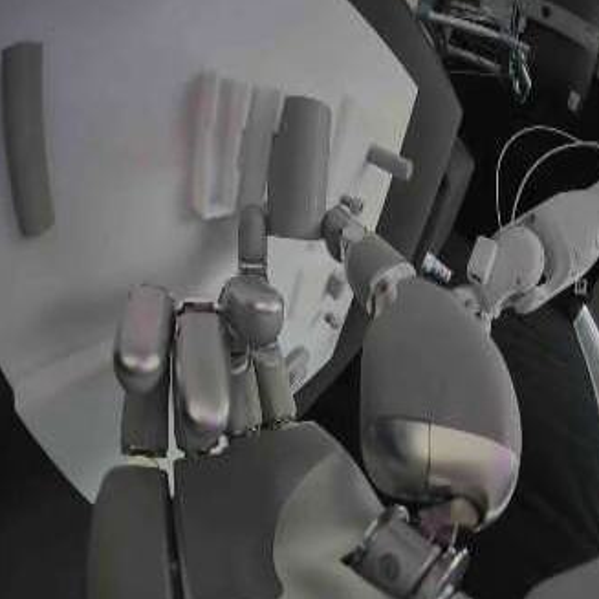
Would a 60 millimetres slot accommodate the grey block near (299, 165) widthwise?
yes
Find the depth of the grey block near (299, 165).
about 0.119 metres
